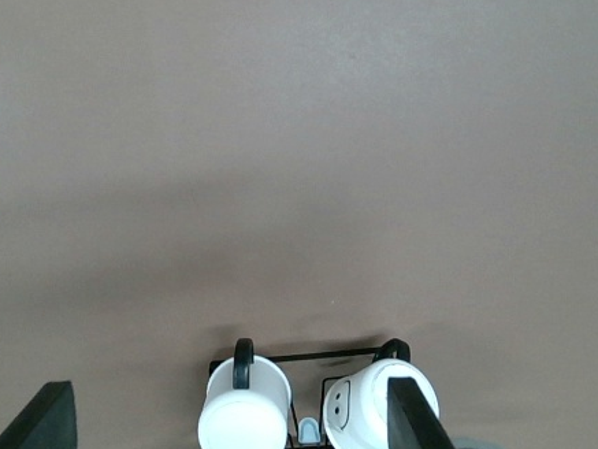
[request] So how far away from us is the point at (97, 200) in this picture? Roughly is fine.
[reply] about 62 centimetres
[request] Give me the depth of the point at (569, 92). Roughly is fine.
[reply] about 60 centimetres
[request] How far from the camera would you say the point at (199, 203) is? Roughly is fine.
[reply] about 62 centimetres
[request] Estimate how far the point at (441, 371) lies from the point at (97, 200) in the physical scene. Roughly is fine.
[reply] about 47 centimetres
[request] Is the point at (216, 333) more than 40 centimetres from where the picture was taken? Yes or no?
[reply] yes
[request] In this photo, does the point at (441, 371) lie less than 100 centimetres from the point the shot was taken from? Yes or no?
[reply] yes
